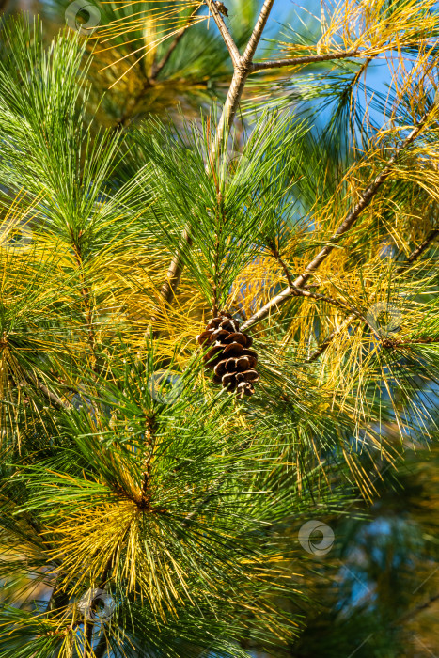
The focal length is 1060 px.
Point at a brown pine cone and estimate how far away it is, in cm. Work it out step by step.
Pixel: (229, 354)
Edge pixels: (214, 318), (246, 394)
Apparent size = √((246 - 214)² + (394 - 318)²) = 82 px
True size ≈ 6.6 cm
Distance = focal length · true size / apparent size = 1060 · 6.6 / 82 = 85.3 cm
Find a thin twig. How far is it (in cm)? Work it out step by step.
Pixel: (337, 232)
Edge pixels: (243, 330), (430, 112)
Apparent size = √((430 - 243)² + (330 - 112)²) = 287 px
True size ≈ 28.0 cm
Distance = focal length · true size / apparent size = 1060 · 28.0 / 287 = 103.4 cm
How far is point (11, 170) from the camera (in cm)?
95.0
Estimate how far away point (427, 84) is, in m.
1.035
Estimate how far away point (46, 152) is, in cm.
91.8
